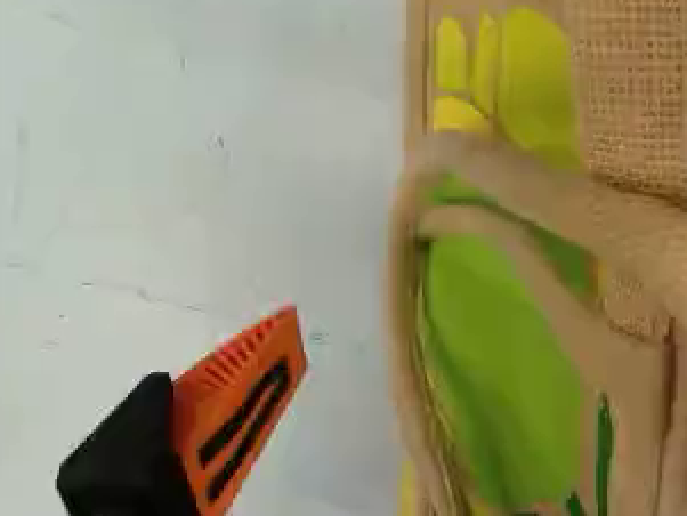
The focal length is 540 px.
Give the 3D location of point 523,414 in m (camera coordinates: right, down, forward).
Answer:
(0.077, 0.069, 0.232)

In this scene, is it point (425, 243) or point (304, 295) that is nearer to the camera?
point (425, 243)

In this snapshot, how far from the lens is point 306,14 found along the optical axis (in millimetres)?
366

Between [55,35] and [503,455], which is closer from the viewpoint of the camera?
[503,455]

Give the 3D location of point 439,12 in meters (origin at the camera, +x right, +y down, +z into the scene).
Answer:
(0.053, -0.144, 0.310)

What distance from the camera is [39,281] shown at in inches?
19.10

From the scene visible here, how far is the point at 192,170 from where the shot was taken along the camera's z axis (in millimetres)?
424

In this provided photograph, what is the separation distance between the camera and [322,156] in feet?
1.287

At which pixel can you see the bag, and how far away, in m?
[510, 373], 0.244 m

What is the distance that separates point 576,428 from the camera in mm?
192

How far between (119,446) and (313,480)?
1.195 feet

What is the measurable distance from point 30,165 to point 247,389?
36.4 centimetres

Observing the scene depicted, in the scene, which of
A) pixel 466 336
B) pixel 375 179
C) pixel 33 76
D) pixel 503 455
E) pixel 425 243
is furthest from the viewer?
pixel 33 76

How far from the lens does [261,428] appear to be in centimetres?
17.1

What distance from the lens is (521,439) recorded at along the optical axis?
23.4 centimetres

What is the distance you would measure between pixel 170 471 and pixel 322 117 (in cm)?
28.6

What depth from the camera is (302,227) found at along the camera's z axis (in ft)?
1.353

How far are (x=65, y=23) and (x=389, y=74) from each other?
0.710ft
